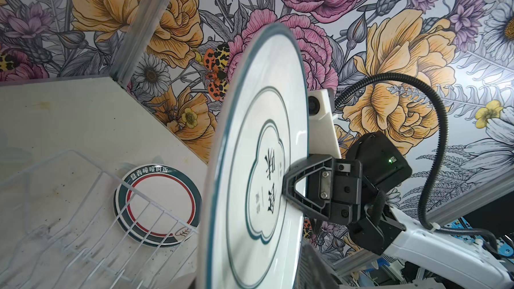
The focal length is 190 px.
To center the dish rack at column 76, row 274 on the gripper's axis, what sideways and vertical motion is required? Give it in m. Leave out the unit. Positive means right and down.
-0.266, 0.188
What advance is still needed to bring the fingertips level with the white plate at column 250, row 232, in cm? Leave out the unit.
1.0
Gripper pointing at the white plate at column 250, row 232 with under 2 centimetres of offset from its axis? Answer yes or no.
yes
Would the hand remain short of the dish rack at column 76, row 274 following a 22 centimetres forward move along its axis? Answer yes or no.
no
